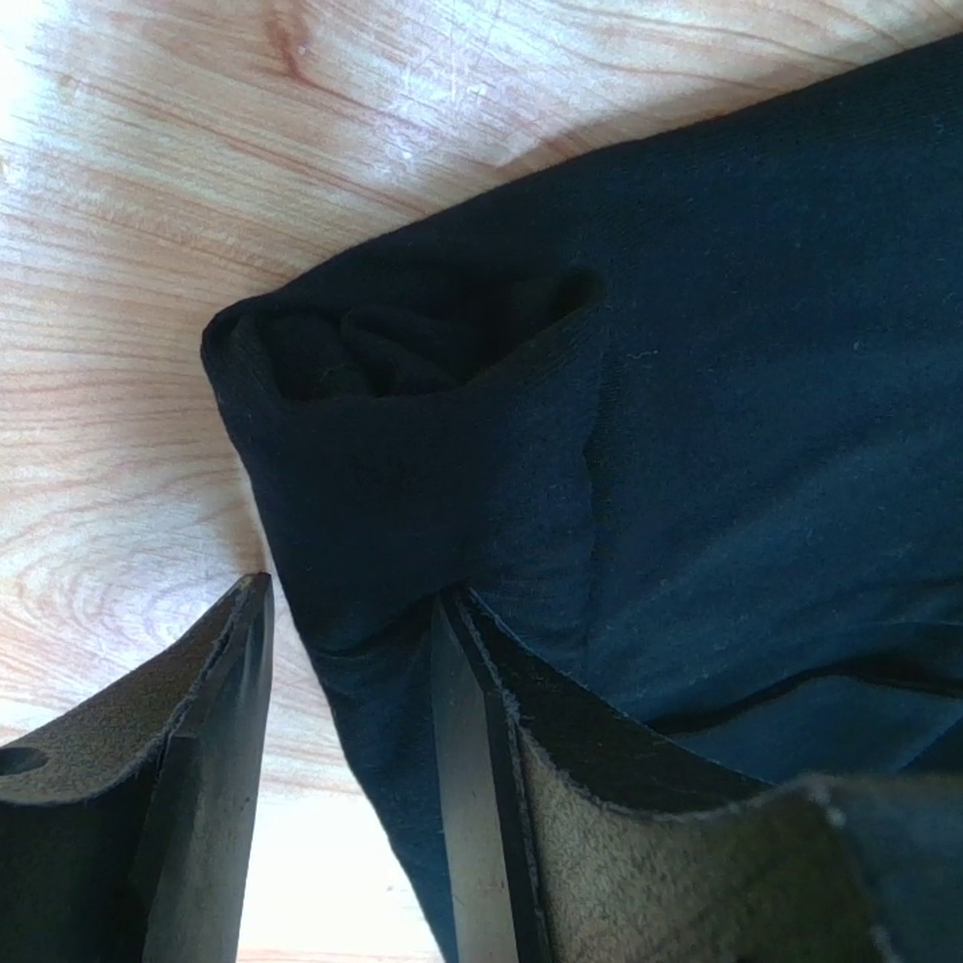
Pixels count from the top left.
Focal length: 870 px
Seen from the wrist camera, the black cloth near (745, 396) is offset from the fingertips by six centimetres to the right.
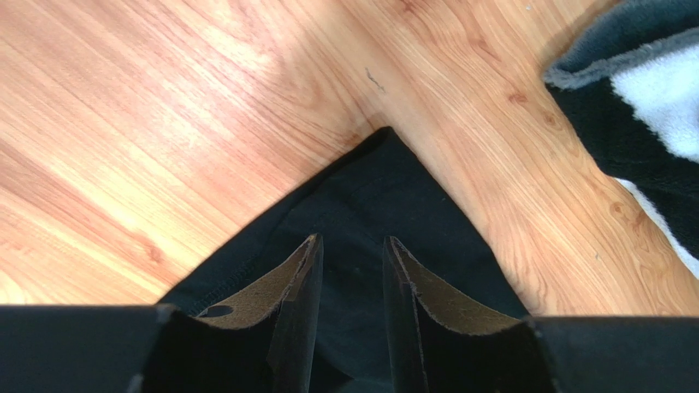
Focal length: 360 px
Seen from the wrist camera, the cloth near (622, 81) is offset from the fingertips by ten centimetres to the right.
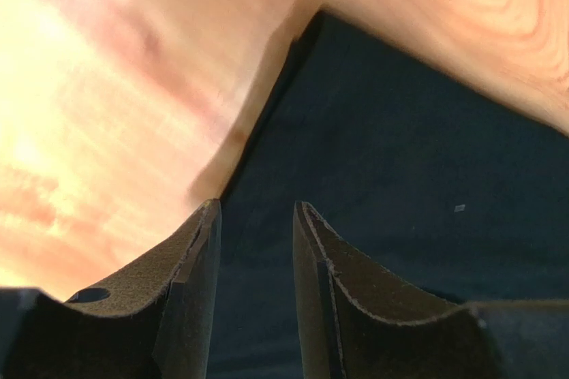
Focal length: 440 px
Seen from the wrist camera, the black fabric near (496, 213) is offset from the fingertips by fourteen centimetres to the right.
